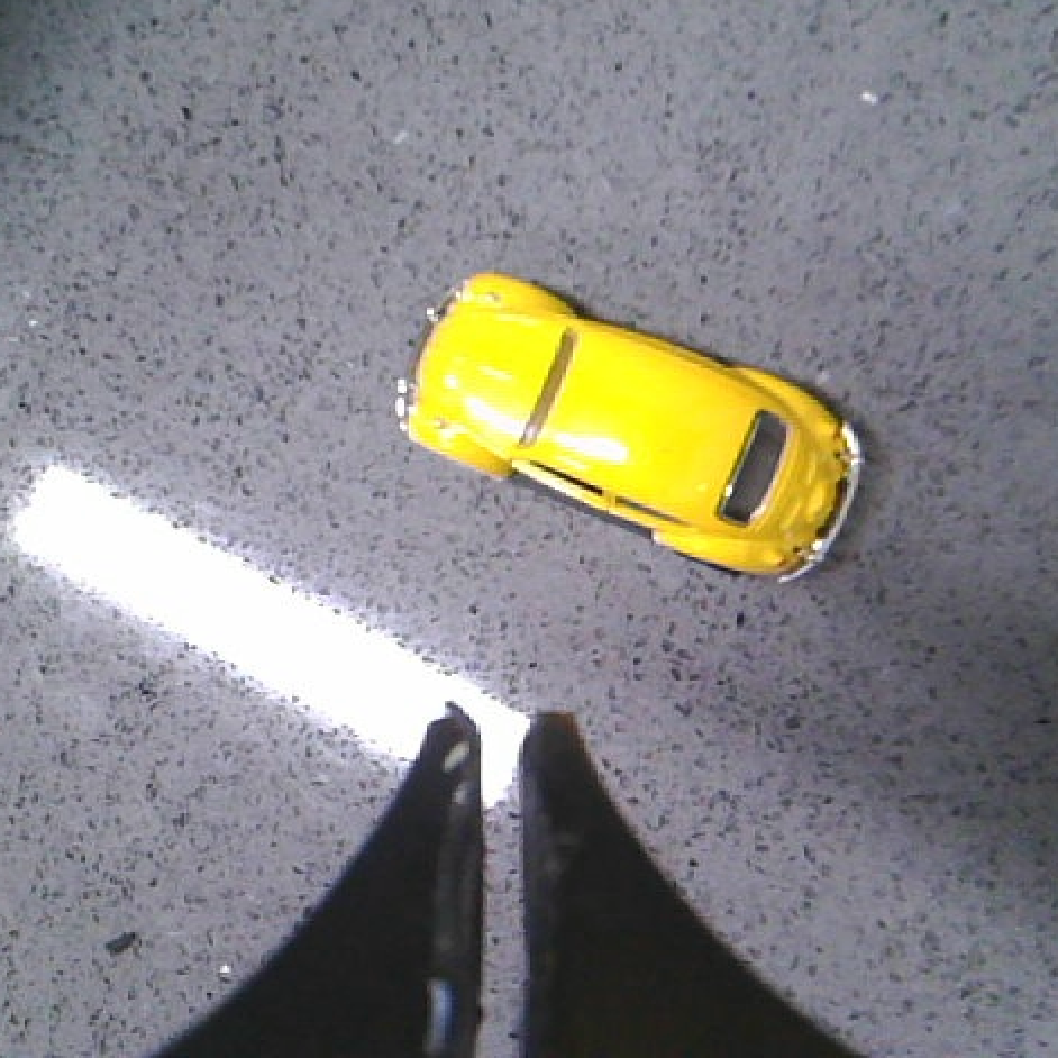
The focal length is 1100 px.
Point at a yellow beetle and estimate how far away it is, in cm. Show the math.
Location: (688, 445)
Edges: (426, 343), (845, 511)
Size in the image = √((845 − 426)² + (511 − 343)²) = 451 px
Real size ≈ 10.9 cm
Distance from the camera = focal length × real size / size in the image = 1100 × 10.9 / 451 = 26.6 cm
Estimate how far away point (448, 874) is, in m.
0.084
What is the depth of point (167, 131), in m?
0.313
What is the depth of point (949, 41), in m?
0.279
